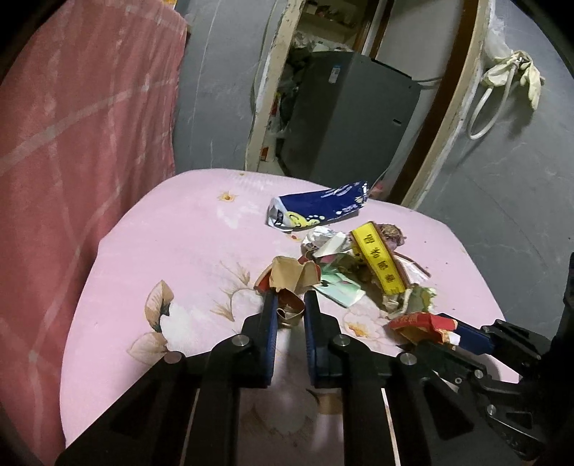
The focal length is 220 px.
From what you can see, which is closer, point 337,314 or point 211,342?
point 211,342

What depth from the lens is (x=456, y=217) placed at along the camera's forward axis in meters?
0.734

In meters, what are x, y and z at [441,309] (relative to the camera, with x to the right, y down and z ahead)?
(0.147, 0.066, 0.167)

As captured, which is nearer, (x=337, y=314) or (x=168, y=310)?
(x=168, y=310)

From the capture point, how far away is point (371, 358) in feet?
0.214

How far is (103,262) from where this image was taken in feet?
0.399

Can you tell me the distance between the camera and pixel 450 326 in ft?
0.364

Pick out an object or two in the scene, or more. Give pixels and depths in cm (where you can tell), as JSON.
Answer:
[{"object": "yellow wrapper", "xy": [378, 261], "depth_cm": 15.0}, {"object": "grey fridge", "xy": [348, 114], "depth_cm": 86.3}, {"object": "pink checked cloth", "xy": [72, 143]}, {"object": "blue snack bag", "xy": [319, 210], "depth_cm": 22.3}, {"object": "pink flowered tablecloth", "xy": [172, 251], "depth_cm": 14.2}]

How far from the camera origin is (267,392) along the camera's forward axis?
0.093 meters

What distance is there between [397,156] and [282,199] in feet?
3.754

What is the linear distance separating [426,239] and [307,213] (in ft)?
0.556

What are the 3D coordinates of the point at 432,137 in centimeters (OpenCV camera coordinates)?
(59.6, -42.7, 68.9)

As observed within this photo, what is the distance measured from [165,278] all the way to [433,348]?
17.3cm

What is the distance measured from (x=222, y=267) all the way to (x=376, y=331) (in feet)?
0.378

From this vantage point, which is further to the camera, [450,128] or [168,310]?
[450,128]

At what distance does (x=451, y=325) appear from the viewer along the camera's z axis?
0.112 m

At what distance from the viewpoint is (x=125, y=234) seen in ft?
0.475

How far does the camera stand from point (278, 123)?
1355 mm
